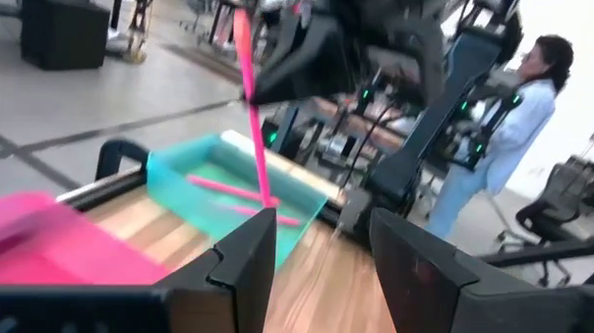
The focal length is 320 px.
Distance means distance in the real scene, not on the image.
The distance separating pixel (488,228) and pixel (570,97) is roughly 2.12 m.
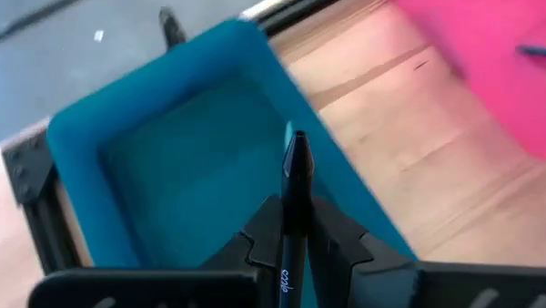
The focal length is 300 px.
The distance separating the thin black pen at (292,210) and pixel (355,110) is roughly 0.22 m.
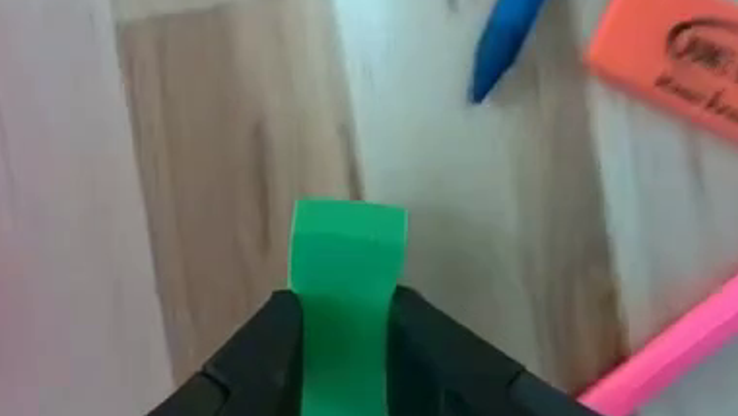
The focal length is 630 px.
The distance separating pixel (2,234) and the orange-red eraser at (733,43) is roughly 0.14 m.
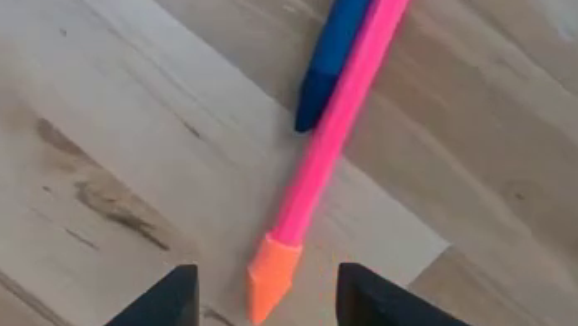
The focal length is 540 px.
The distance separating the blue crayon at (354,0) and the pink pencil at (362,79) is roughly 0.02 m.
